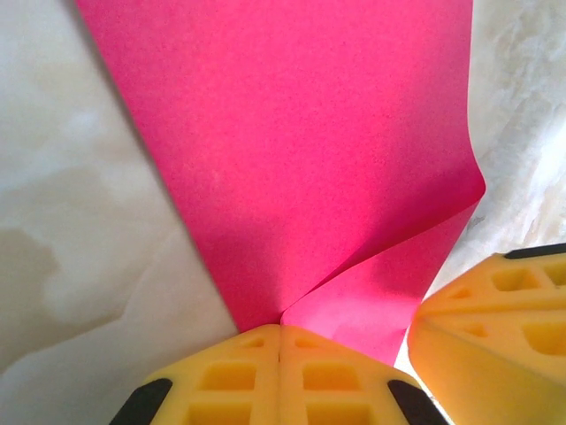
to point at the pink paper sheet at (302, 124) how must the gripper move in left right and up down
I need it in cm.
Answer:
right 0.4cm / up 5.7cm
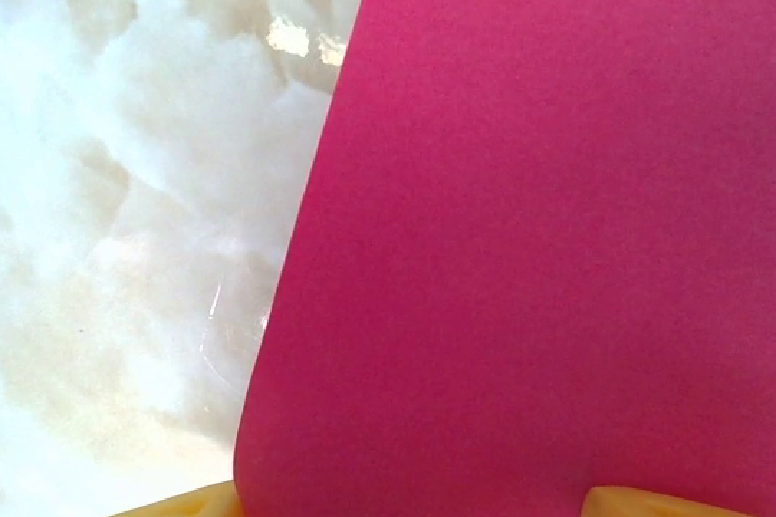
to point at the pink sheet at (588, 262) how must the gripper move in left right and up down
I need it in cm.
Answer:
right 2.1cm / up 4.3cm
